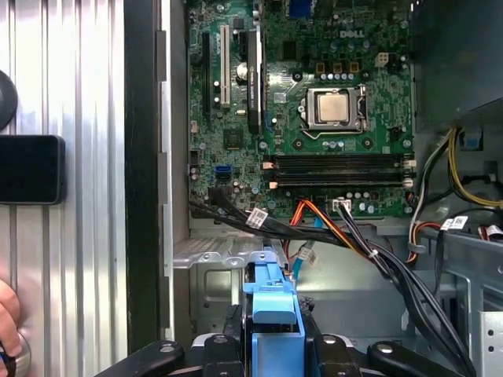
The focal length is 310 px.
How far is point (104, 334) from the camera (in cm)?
36.2
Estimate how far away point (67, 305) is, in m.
0.363
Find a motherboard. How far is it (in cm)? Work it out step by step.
Location: (301, 114)
Opposite edges: (189, 109), (412, 109)
Size in pixels = 412 - 189 = 223 px
Actual size: about 24.5 cm
Depth = focal length * actual size / size in pixels = 310 * 24.5 / 223 = 34.1 cm
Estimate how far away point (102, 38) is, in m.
0.364
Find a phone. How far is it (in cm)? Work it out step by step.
Location: (32, 159)
Opposite edges: (33, 135), (33, 204)
Size in pixels = 204 - 135 = 69 px
Actual size: about 7.9 cm
Depth = focal length * actual size / size in pixels = 310 * 7.9 / 69 = 35.5 cm
